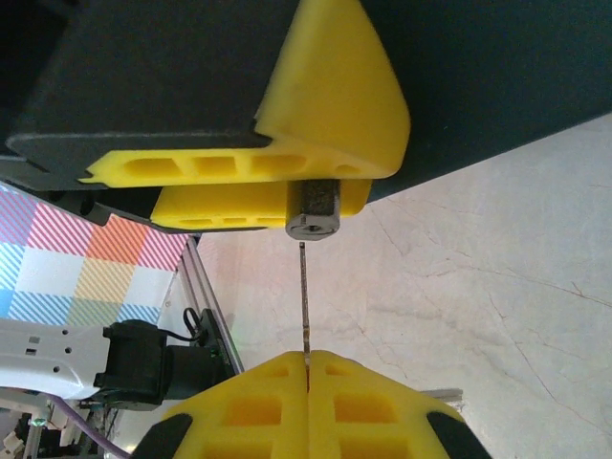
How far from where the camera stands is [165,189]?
106 millimetres

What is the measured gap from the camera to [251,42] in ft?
0.198

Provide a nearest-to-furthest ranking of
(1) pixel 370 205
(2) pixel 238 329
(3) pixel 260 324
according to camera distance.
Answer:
(1) pixel 370 205, (3) pixel 260 324, (2) pixel 238 329

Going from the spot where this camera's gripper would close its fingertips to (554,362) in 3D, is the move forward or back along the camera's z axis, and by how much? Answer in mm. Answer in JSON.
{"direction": "forward", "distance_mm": 86}

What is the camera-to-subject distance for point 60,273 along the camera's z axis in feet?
2.149

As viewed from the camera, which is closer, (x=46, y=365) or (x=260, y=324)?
(x=46, y=365)

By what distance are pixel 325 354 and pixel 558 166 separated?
182 mm

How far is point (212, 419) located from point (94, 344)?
371mm

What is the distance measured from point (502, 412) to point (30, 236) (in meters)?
0.694

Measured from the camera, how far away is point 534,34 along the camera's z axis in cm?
6.1

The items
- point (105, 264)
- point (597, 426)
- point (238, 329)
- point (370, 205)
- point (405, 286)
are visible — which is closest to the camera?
point (597, 426)

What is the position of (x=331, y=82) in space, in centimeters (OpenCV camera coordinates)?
(0.5, -2.6, 6.6)

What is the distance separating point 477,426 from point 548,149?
0.509 ft

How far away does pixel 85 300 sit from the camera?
0.696 metres

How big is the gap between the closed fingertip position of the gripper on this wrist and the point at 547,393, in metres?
0.150

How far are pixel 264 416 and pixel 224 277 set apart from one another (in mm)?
477

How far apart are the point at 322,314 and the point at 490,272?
157mm

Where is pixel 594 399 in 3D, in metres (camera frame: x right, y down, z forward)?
(0.128, 0.074, 0.163)

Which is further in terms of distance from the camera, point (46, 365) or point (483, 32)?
point (46, 365)

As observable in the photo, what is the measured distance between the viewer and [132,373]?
0.384 meters

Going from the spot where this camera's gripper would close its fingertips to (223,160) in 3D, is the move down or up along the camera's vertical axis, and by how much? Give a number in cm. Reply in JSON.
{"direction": "up", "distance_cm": 4.9}

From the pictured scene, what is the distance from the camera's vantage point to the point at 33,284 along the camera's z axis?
644 millimetres

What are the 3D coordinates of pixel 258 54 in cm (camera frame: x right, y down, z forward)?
(-0.7, -2.8, 6.0)

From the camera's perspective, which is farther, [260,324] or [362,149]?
[260,324]

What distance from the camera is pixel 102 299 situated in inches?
27.93

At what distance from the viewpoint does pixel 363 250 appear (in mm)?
308

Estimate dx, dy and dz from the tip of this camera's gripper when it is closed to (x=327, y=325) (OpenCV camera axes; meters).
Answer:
(0.021, 0.047, 0.231)
